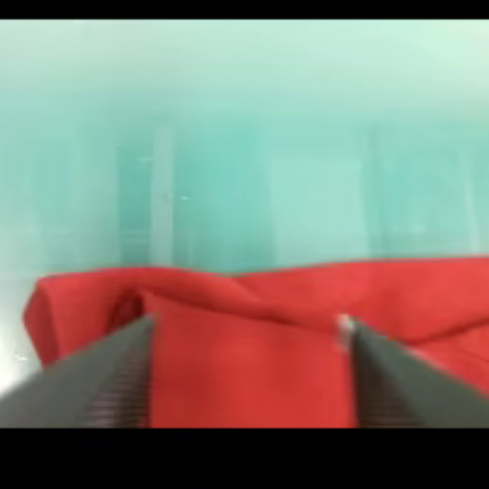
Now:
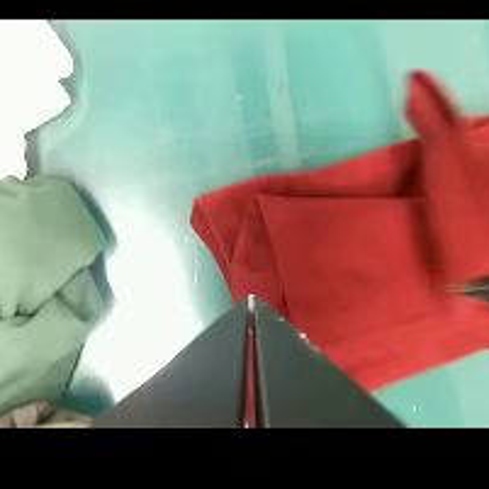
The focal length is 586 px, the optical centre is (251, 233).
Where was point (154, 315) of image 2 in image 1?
out of view
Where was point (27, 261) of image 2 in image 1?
out of view
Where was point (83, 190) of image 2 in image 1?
out of view
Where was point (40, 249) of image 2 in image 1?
out of view
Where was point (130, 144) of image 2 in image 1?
out of view
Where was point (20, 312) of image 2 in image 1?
out of view
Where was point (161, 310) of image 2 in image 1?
out of view
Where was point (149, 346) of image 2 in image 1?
out of view
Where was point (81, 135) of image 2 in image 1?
out of view
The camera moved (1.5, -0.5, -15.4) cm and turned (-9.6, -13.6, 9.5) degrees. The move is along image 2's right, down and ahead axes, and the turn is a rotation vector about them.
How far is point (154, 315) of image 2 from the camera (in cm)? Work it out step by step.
Match in image 1: out of view, so can't triangulate
Depth by eye ≈ 41.1 cm
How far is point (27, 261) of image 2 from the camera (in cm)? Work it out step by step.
Match in image 1: out of view, so can't triangulate
Depth by eye ≈ 34.8 cm
